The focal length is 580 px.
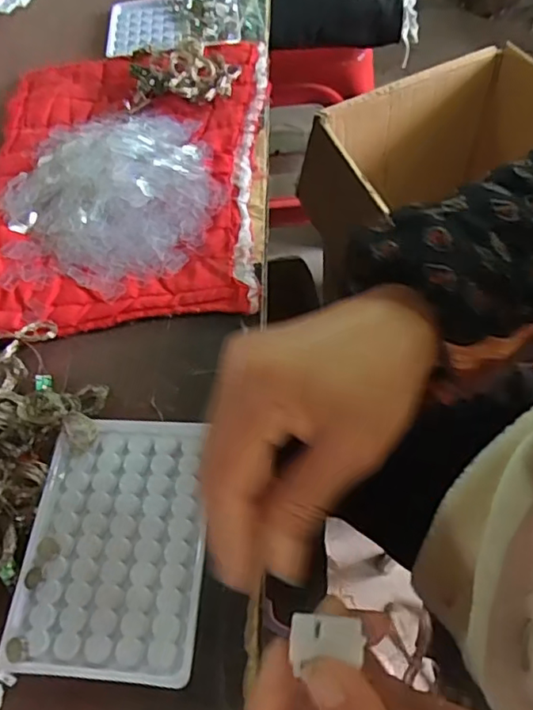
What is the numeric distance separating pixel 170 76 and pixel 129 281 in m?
0.210

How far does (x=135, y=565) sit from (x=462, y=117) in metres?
0.929

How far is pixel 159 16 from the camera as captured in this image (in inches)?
22.97

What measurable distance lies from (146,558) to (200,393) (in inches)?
4.22

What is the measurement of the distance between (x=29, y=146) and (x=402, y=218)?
1.202ft

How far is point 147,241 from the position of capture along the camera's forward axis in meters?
0.426

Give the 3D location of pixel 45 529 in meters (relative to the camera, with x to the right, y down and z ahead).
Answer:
(-0.118, 0.093, 0.312)

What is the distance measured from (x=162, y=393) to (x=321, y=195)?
0.586 m

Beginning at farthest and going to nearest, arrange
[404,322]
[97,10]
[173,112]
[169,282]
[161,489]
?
[97,10]
[173,112]
[169,282]
[161,489]
[404,322]

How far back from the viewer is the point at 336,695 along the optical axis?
20.6cm

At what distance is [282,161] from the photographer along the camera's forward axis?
1.496 metres

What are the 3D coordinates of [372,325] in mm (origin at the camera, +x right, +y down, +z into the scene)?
(44, -12, 240)

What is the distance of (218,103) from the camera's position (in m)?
0.500

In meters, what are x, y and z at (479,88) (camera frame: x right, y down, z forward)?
(0.337, -0.422, 0.917)

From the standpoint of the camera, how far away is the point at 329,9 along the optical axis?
928 mm

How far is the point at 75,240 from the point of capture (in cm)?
43.0

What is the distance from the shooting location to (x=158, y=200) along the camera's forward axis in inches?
17.36

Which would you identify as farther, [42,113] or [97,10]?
[97,10]

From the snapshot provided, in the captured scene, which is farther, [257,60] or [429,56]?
[429,56]

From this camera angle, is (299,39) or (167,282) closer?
(167,282)

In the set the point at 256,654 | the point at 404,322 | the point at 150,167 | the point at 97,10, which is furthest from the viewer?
the point at 97,10

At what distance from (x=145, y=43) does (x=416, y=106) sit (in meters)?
0.475

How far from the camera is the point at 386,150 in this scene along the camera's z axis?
37.61 inches
